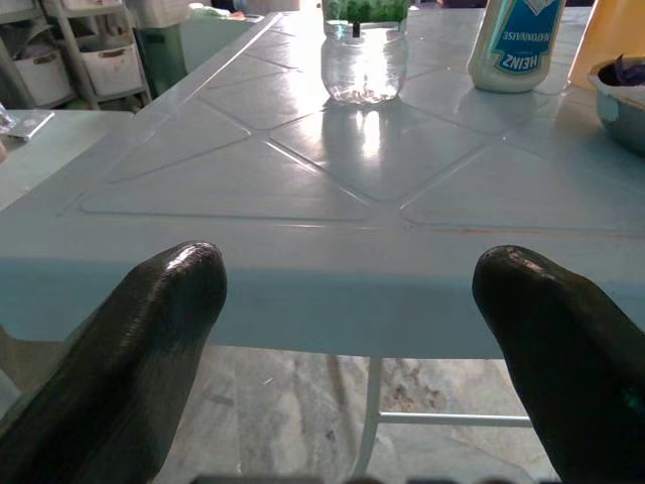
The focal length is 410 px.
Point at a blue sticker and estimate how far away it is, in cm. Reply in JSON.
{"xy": [527, 32], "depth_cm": 30.4}
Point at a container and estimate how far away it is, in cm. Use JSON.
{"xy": [509, 61], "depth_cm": 31.5}
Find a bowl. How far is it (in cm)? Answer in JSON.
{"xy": [621, 113], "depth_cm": 22.7}
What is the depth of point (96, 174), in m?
0.210
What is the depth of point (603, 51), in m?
0.323
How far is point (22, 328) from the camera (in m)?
0.162
